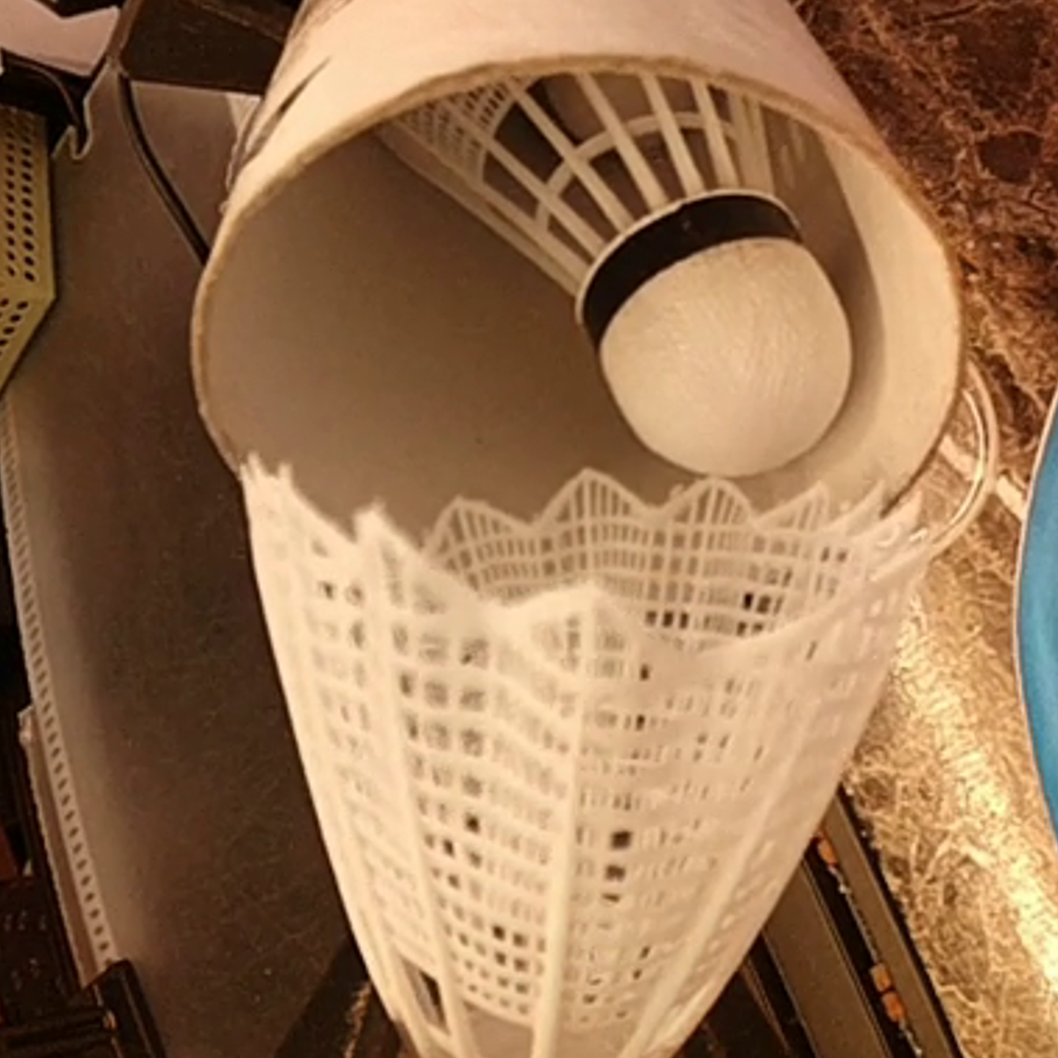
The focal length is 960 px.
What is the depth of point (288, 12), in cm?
15.1
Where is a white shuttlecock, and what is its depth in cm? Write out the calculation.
Location: (629, 185)
Edge pixels: (578, 305), (769, 143)
Size in pixels = √((769 − 578)² + (305 − 143)²) = 250 px
Physical size ≈ 2.8 cm
Depth = focal length × physical size ÷ size in pixels = 960 × 2.8 ÷ 250 = 10.8 cm
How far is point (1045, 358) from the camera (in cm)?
21.3
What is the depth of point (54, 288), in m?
0.622
